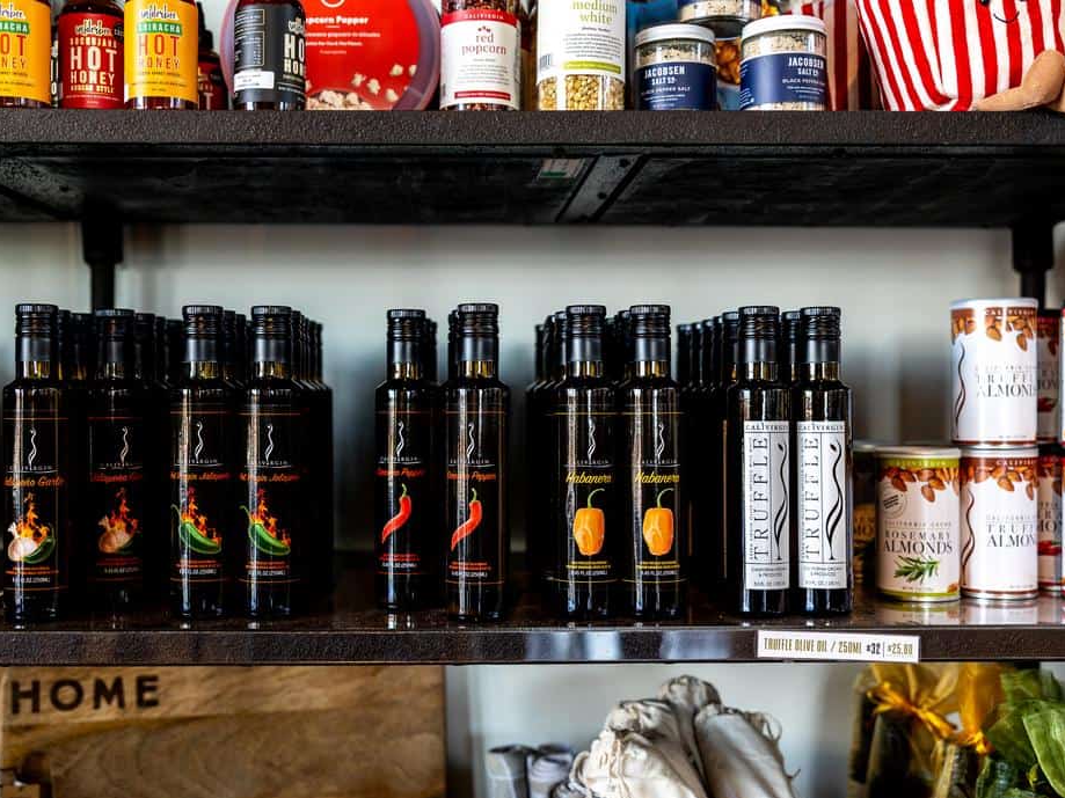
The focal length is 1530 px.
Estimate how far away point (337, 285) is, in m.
1.501
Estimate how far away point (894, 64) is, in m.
1.208
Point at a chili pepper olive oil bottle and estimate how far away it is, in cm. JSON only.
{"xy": [476, 469], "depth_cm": 119.3}
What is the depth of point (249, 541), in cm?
120.6
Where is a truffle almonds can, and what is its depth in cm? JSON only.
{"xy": [994, 372], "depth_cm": 126.1}
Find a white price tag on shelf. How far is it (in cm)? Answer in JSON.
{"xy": [837, 646], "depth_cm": 116.1}
